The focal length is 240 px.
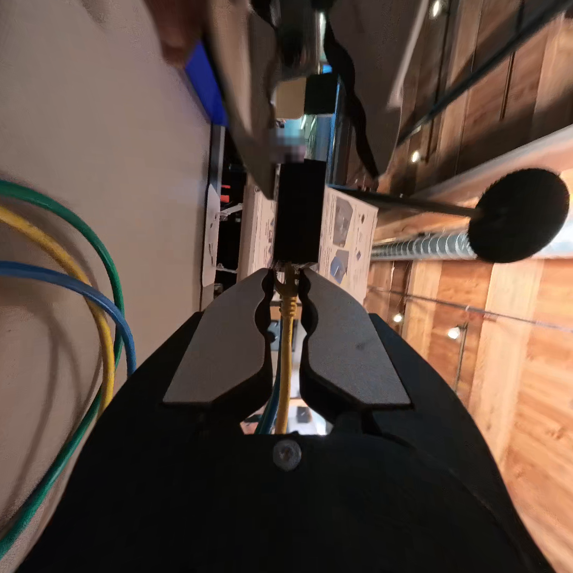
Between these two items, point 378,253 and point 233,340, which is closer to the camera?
point 233,340

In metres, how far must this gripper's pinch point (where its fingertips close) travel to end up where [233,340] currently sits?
0.07

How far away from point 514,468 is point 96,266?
3.61 m

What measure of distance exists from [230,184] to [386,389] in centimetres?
187.8

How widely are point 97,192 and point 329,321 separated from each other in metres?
0.19

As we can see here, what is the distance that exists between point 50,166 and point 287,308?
0.15m

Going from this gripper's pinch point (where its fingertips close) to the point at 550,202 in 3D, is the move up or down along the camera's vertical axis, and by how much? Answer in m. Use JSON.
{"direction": "up", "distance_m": 0.309}

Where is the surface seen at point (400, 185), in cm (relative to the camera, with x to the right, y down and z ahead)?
(211.5, -188.2, 447.8)

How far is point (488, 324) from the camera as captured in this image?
2359mm

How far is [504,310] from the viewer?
90.28 inches

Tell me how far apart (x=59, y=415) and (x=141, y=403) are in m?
0.15

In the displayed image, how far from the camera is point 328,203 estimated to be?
0.61 metres

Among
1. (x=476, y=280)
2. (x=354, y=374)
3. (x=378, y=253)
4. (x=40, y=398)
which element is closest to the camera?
(x=354, y=374)

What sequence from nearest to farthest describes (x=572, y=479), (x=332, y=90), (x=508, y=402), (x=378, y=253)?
(x=332, y=90) < (x=572, y=479) < (x=508, y=402) < (x=378, y=253)

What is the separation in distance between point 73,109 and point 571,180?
2644mm

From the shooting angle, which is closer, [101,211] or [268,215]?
[101,211]

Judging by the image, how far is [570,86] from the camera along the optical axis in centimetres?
208.1

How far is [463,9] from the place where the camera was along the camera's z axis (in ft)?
10.21

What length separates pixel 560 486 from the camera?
197.0 cm

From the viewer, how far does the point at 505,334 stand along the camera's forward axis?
230.4cm

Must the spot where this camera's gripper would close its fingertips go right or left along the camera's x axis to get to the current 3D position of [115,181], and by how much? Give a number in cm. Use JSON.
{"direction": "left", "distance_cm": 13.6}

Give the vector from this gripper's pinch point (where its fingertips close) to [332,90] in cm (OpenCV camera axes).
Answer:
(31.9, -136.7, 154.3)

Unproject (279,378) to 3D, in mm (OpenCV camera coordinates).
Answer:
(-4, 48, 126)

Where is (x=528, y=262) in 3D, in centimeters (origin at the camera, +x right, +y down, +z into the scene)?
(221.9, -21.7, 220.0)

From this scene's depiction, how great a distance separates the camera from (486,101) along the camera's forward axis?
117.26 inches

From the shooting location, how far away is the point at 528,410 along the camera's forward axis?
7.380 ft

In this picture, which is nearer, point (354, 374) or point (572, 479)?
point (354, 374)
